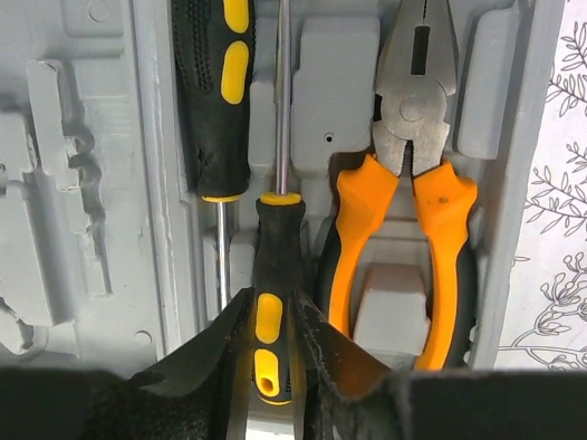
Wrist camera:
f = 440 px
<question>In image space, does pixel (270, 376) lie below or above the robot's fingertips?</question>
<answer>Below</answer>
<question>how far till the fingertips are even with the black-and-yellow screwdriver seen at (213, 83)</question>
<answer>53 millimeters</answer>
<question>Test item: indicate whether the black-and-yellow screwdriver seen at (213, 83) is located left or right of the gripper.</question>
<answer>Left</answer>
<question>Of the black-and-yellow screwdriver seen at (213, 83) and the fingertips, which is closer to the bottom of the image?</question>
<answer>The fingertips</answer>
